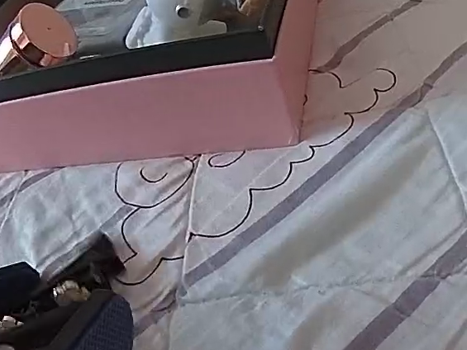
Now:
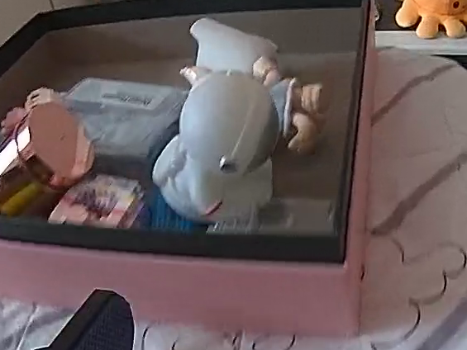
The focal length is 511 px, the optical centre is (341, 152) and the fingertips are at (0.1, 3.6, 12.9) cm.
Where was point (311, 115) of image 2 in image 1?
out of view
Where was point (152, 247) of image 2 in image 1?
[119, 70]
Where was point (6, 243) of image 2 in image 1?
[1, 105]
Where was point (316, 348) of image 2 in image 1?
[262, 155]
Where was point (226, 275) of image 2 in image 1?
[178, 84]
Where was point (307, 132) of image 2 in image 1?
out of view
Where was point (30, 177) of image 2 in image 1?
[24, 64]
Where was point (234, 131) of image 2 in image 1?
out of view
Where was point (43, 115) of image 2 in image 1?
[32, 12]
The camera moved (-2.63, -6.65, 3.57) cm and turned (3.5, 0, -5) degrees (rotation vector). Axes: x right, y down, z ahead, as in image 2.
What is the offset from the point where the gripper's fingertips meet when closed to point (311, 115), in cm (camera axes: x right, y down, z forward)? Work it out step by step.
Same point in image 1: out of view, so can't triangulate
Estimated depth ≈ 26.8 cm
Right of the camera = (x − centre x) × depth / focal length = (311 − 341) × 26.8 / 511 = -1.6 cm
Down from the camera = (y − centre y) × depth / focal length = (115 − 152) × 26.8 / 511 = -1.9 cm
From the fingertips = (right, down, depth) − fingertips = (-1.6, -1.9, 26.8) − (0.1, 3.6, 12.9) = (-1.7, -5.5, 13.9) cm
Between the fingers? no
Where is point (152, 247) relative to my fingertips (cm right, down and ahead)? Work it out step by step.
Same point in image 1: (119, 70)
Lens distortion: too large to triangulate
Estimated depth ≈ 17.4 cm
Right of the camera ≈ -6.9 cm
Down from the camera ≈ 3.4 cm
From the fingertips = (right, down, depth) − fingertips = (-6.9, 3.4, 17.4) − (0.1, 3.6, 12.9) = (-7.0, -0.2, 4.5) cm
Between the fingers? no
